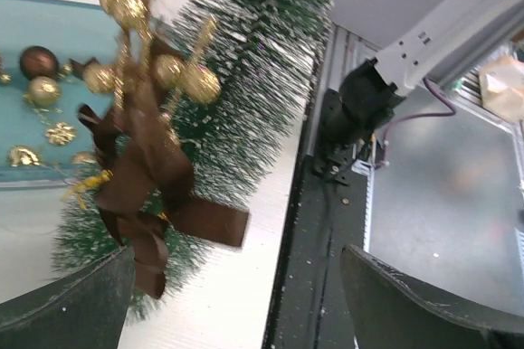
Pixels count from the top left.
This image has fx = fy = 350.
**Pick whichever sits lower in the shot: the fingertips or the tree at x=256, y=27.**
In the shot, the fingertips appear lower than the tree at x=256, y=27.

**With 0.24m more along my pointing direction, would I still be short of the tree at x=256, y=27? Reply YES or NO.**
NO

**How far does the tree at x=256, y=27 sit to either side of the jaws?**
It comes to 0.011m right.

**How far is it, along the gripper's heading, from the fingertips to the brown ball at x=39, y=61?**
0.353m in the pointing direction.

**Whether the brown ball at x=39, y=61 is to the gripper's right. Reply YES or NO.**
NO

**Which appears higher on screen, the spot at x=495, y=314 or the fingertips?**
The fingertips are higher in the picture.

